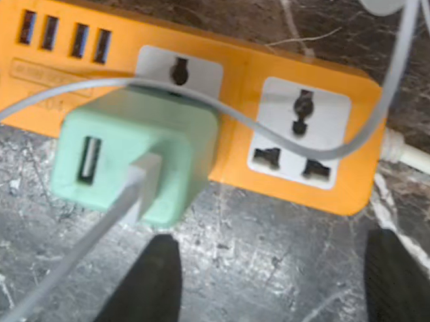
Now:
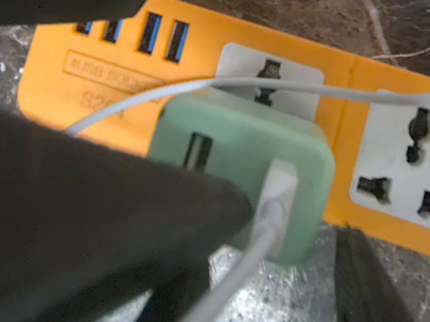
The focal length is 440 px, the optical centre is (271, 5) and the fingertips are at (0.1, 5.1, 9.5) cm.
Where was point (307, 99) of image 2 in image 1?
[211, 88]
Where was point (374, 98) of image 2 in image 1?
[264, 85]
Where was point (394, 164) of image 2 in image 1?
[282, 137]
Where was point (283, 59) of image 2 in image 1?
[190, 56]
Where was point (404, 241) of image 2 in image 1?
[292, 197]
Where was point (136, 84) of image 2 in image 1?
[70, 82]
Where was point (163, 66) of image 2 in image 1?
[91, 67]
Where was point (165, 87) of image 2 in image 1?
[93, 81]
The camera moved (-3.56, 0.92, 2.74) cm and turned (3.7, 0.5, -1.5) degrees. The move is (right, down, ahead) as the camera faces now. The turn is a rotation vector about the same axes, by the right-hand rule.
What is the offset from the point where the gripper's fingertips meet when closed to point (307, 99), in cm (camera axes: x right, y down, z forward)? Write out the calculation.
In image 1: (211, 88)
Lens distortion: small
Corrected for the turn = (211, 88) rotated by (-3.7, -0.5, 1.5) degrees = (204, 116)
Parallax in x = 204 - 307 = -103 px
Pixels from centre = 204 - 271 = -67 px
Depth = (focal length * move right - pixels from centre * move ahead) / parallax = (440 * (-3.56) - (-67) * 2.74) / (-103) = (-1566.4 - (-183.58)) / (-103) = -1382.82 / (-103) = 13.4 cm
Right of the camera: about 1.1 cm
Down from the camera: about 2.7 cm
From the fingertips = (right, down, depth) - fingertips = (1.1, 2.7, 13.4) - (0.1, 5.1, 9.5) = (1.0, -2.4, 3.9) cm
Is that point where the fingertips would close? no
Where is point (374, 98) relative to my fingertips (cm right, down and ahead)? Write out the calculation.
In image 1: (264, 85)
Lens distortion: small
Corrected for the turn = (264, 85) rotated by (-3.7, -0.5, 1.5) degrees = (258, 114)
Parallax in x = 258 - 374 = -116 px
Pixels from centre = 258 - 271 = -13 px
Depth = (focal length * move right - pixels from centre * move ahead) / parallax = (440 * (-3.56) - (-13) * 2.74) / (-116) = (-1566.4 - (-35.62)) / (-116) = -1530.78 / (-116) = 13.2 cm
Right of the camera: about 3.1 cm
Down from the camera: about 2.6 cm
From the fingertips = (right, down, depth) - fingertips = (3.1, 2.6, 13.2) - (0.1, 5.1, 9.5) = (3.0, -2.5, 3.7) cm
Is that point where the fingertips would close? no
